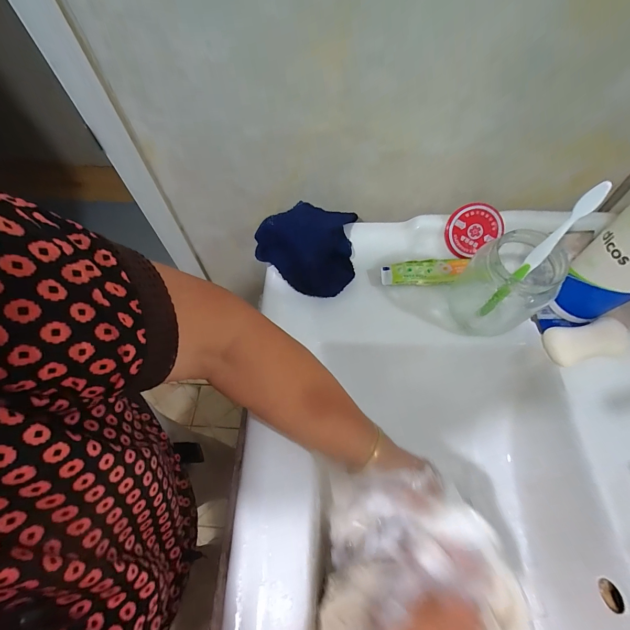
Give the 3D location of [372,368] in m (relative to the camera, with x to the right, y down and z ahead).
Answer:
(0.069, 0.065, 0.385)

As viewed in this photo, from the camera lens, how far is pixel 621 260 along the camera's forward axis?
0.302 metres

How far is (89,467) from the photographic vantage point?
18.2 centimetres

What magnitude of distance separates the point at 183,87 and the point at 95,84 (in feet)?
0.312

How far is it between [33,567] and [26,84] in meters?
0.461

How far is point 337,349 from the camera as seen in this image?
1.266 ft

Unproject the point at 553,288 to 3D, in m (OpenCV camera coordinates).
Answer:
(0.239, -0.027, 0.321)

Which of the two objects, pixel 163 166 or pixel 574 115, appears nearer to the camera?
pixel 574 115

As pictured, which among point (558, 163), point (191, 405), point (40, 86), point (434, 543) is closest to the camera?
point (434, 543)

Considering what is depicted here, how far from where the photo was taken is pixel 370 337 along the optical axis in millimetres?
389

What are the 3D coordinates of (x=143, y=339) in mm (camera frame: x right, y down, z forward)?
(-100, 14, 186)

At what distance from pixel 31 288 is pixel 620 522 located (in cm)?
48.1

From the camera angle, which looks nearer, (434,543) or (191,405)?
(434,543)

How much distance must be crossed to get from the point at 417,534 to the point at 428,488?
38 mm

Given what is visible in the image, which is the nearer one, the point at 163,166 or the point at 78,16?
the point at 78,16

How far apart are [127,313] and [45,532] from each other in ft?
0.407

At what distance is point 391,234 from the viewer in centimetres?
43.6

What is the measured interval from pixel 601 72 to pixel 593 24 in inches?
1.94

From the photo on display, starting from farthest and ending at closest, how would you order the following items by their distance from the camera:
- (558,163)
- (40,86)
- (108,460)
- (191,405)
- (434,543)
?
(191,405), (558,163), (40,86), (434,543), (108,460)

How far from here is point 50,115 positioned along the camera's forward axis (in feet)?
1.230

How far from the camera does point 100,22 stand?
29.1 centimetres

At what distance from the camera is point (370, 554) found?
29.1cm

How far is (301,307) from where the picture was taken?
0.401 meters
